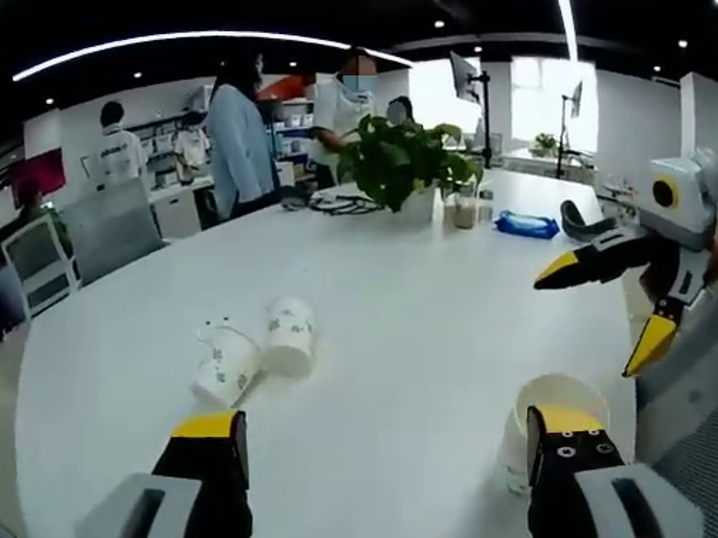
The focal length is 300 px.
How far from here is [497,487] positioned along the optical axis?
7.55 inches

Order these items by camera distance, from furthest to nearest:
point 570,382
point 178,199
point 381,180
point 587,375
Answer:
1. point 178,199
2. point 381,180
3. point 587,375
4. point 570,382

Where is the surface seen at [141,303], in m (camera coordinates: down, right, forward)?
(0.075, -0.486, 0.540)

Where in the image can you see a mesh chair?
[713,400]

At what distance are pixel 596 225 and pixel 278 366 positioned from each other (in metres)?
0.778

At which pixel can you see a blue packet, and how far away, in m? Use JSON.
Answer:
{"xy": [527, 225], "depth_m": 0.697}

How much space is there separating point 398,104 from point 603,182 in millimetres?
4020

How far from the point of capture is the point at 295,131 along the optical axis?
17.472 ft

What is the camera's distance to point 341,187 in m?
1.375

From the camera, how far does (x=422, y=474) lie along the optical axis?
0.220 metres

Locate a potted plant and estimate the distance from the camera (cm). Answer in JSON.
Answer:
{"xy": [399, 158], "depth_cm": 67.8}

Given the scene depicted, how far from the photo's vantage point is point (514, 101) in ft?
14.485

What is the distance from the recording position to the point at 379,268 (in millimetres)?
601

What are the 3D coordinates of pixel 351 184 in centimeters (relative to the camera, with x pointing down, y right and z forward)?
(-41.0, -4.2, 142.3)

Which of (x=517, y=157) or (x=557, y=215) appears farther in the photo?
(x=517, y=157)

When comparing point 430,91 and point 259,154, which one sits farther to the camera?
point 430,91

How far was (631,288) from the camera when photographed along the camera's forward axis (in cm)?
165.7

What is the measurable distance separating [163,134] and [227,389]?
17.158ft

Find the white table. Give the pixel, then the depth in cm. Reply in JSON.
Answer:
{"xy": [392, 286], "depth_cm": 52.8}

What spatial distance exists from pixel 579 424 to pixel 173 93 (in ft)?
18.870

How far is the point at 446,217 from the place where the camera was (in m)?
0.831
